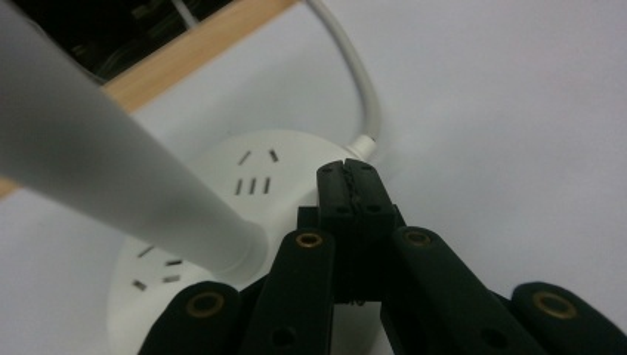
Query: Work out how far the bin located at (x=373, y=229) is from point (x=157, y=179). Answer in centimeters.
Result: I can't tell, because I don't see any bin.
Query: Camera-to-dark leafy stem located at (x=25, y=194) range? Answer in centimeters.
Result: I can't answer that: there isn't a dark leafy stem in the photo.
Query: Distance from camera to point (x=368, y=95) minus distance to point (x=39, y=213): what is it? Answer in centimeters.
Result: Estimated -2.9 cm.
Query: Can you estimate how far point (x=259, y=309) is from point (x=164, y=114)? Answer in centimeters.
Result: Roughly 19.9 cm in a straight line.
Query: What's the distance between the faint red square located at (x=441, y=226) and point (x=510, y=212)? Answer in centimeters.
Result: No faint red square in view, so I can't say.
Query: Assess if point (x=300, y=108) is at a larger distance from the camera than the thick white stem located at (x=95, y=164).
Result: yes
